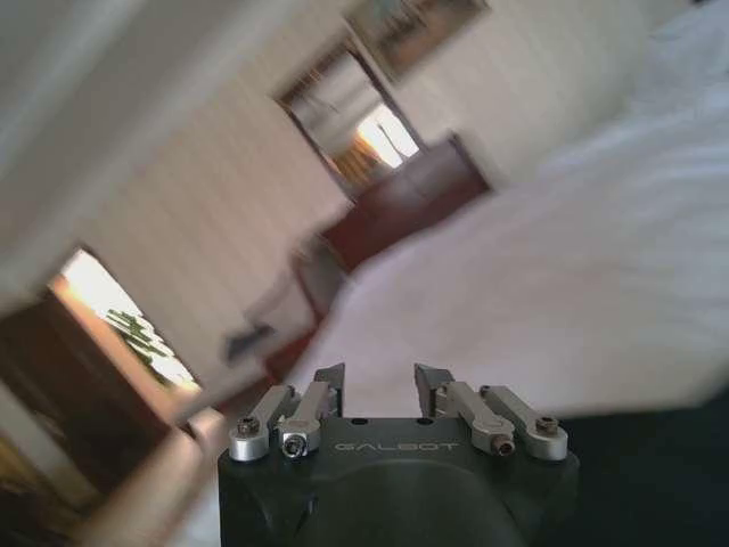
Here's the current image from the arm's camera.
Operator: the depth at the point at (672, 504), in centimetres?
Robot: About 24.8 centimetres from the camera.
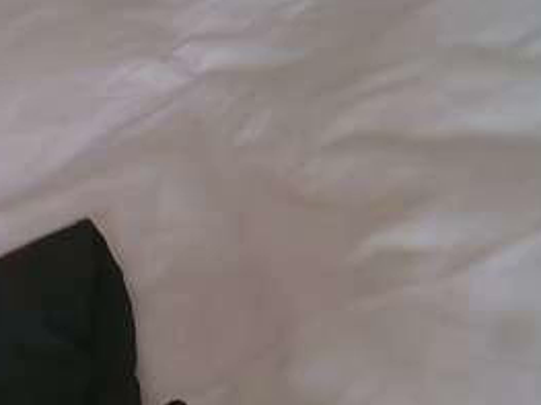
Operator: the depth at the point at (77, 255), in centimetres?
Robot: About 34.7 centimetres from the camera.
